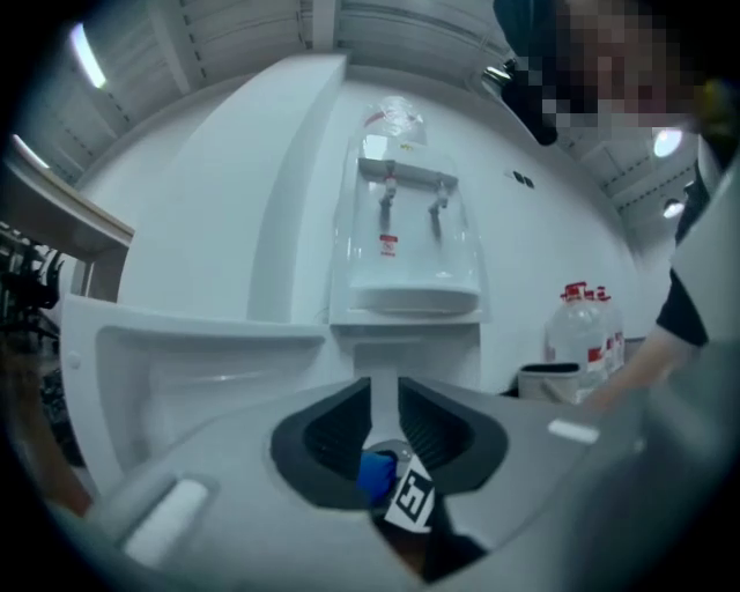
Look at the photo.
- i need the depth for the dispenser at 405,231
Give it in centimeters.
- It's roughly 31.6 cm from the lens.
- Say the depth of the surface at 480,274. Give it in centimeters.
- Close to 31.5 cm.
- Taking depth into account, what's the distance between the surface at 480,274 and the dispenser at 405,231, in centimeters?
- Best guess: 17.1 cm.
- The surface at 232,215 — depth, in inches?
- It's roughly 12.2 in from the lens.
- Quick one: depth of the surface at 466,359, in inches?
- I'd estimate 12.7 in.
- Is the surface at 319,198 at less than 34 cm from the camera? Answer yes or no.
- no
